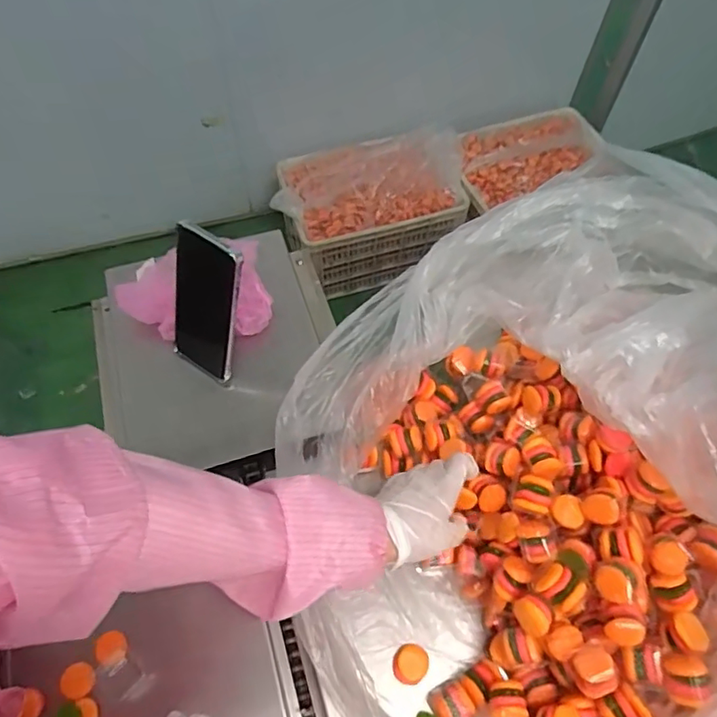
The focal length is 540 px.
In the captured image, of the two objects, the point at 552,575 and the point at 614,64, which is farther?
the point at 614,64

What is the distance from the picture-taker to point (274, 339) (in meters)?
0.746

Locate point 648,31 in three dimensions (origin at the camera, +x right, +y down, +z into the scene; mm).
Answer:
(840, -948, 1572)

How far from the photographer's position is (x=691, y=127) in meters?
2.036

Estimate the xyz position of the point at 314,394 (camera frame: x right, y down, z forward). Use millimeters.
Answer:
(-47, 39, 577)

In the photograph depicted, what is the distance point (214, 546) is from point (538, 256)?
0.397 m

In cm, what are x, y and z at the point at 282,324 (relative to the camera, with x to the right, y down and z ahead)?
(-10.4, -4.7, 73.9)

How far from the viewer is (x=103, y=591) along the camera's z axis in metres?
0.333

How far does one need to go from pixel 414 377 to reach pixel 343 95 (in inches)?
39.05

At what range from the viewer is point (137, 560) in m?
0.338

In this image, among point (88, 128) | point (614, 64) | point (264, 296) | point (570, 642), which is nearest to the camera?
point (570, 642)

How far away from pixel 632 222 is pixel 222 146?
1.206 meters

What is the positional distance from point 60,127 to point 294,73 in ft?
1.842

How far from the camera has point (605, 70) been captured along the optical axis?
178.5cm

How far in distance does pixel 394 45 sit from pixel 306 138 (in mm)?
373

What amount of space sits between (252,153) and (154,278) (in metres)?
1.011

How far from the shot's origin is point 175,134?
1.399 m

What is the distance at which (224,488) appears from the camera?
0.382 meters

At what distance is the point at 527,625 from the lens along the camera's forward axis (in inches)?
17.27

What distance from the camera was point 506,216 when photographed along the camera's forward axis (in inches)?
21.12

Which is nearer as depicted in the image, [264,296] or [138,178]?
[264,296]

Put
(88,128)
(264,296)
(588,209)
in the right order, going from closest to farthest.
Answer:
1. (588,209)
2. (264,296)
3. (88,128)

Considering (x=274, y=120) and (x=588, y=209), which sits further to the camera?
(x=274, y=120)
